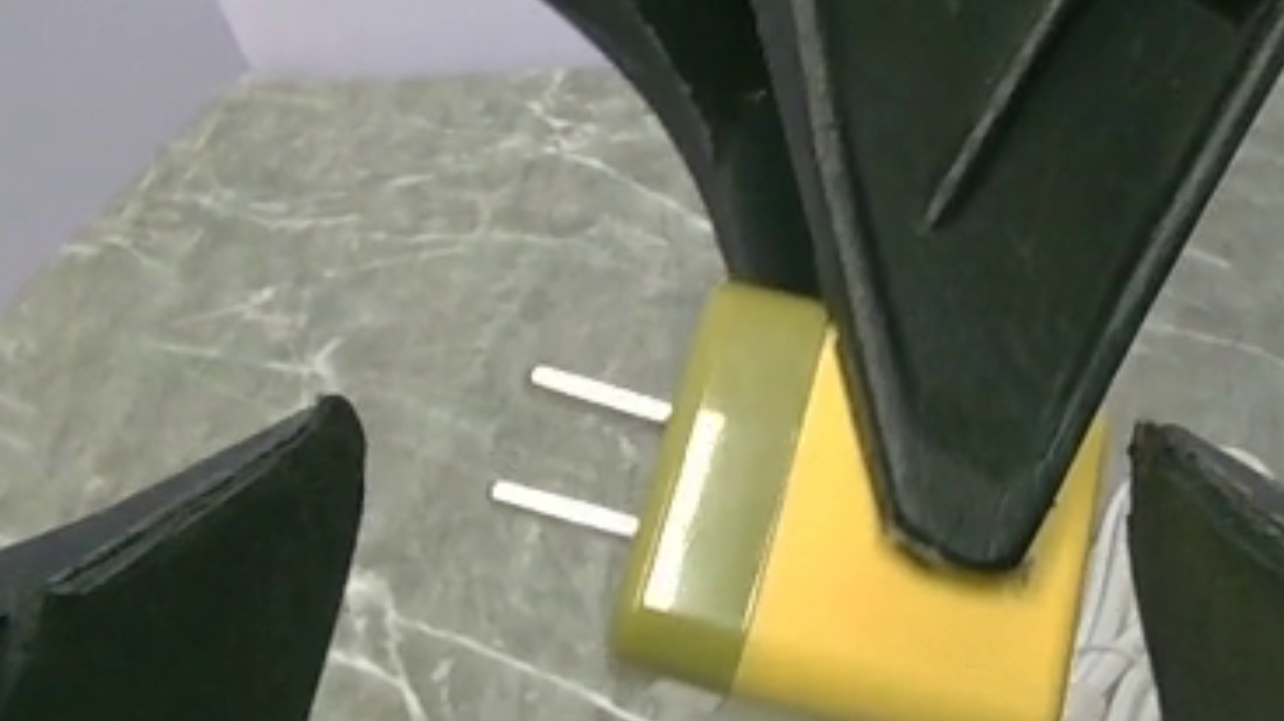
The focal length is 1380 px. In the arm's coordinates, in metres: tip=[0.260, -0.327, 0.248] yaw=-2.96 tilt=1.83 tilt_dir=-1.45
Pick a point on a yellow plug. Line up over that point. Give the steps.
Yellow plug: pixel (771, 593)
Where the gripper would land: (738, 448)
Offset right in the picture ≈ 0.004 m
Offset up in the picture ≈ -0.021 m
Picture right, in the arm's axes = (cos(yaw), sin(yaw)) = (cos(-2.96), sin(-2.96)) = (-0.984, -0.181)
Picture up, in the arm's axes = (-sin(yaw), cos(yaw)) = (0.181, -0.984)
Move = offset right × picture right + offset up × picture up = 0.004 × (-0.984, -0.181) + (-0.021) × (0.181, -0.984) = (-0.008, 0.020) m
Goal = tip + move = (0.260, -0.327) + (-0.008, 0.020) = (0.252, -0.307) m
Length of the move = √((-0.008)² + 0.020²) = 0.022 m
Already lined up (within 0.02 m)? 0.022 ≥ 0.02, so no
